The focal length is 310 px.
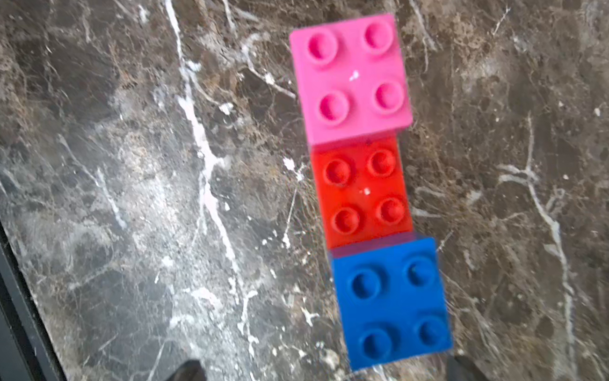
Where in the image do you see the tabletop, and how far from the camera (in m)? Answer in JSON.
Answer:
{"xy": [606, 159], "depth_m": 0.239}

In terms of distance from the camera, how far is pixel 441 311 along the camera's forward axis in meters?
0.089

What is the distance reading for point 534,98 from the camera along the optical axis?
0.795ft

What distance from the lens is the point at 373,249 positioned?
0.091 m

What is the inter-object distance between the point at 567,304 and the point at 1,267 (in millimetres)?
441

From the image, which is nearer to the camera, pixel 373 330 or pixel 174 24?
pixel 373 330

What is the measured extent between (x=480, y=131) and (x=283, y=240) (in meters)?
0.176

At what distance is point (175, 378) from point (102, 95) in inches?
9.38

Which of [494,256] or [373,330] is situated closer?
[373,330]

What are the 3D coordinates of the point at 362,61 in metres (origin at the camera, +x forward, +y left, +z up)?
(0.092, -0.017, 0.035)

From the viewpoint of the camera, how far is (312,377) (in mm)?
244

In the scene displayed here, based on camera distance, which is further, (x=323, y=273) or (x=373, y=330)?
(x=323, y=273)

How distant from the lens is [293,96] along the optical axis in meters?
0.249

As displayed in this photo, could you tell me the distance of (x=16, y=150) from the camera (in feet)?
0.843

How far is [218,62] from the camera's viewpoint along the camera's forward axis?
252mm

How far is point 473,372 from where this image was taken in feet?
0.265

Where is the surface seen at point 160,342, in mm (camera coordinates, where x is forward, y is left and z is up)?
(249, 110, -110)

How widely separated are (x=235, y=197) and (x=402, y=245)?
17.9 centimetres

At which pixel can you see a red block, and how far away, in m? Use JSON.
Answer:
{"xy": [368, 189], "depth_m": 0.111}
